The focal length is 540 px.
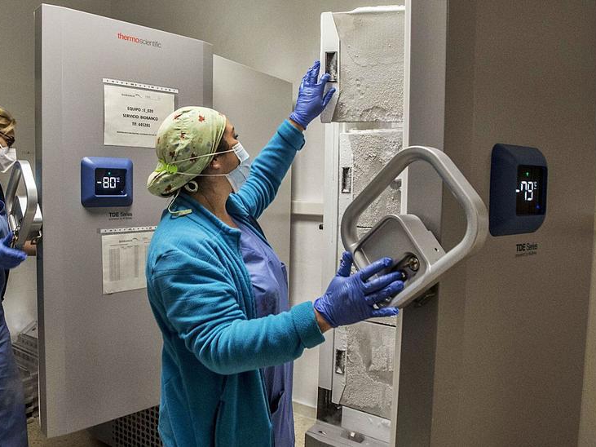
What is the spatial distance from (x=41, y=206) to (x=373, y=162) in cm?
104

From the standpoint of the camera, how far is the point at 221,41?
299cm

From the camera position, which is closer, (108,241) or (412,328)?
(412,328)

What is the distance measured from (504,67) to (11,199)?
4.80 feet

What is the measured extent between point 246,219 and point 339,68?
530 mm

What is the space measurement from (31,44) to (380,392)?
2.71 metres

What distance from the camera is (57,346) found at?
1.74m

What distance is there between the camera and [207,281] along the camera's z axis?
107 centimetres

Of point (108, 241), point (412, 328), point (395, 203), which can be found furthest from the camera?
point (108, 241)

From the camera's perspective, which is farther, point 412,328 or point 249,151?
point 249,151

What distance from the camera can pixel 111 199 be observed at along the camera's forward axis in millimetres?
1829

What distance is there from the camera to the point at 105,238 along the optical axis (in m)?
1.84

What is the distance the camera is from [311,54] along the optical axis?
8.77 feet

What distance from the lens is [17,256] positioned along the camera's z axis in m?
1.66

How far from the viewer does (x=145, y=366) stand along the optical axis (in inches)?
80.4

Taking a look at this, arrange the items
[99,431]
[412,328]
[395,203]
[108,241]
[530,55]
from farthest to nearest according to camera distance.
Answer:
[99,431]
[108,241]
[395,203]
[530,55]
[412,328]

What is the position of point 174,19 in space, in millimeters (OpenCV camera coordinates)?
(-746, -1221, 3192)

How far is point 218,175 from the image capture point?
1.31 m

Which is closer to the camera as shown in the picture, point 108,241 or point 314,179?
point 108,241

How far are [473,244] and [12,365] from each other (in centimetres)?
180

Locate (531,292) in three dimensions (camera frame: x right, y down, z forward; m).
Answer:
(0.49, 0.15, 1.22)

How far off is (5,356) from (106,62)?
113cm

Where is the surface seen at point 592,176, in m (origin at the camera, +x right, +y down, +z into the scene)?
(0.71, -0.12, 1.44)
